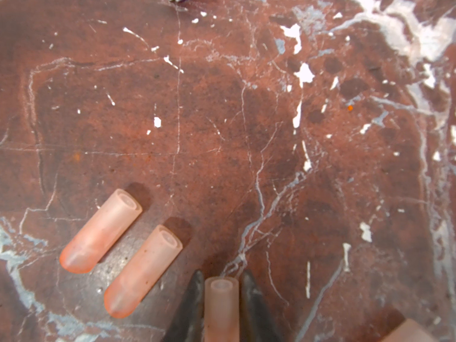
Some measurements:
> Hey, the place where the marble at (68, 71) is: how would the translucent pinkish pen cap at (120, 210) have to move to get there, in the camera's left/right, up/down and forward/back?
4.0 centimetres left / 6.9 centimetres up / 2.2 centimetres forward.
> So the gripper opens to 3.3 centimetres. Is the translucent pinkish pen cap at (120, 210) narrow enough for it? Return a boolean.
True
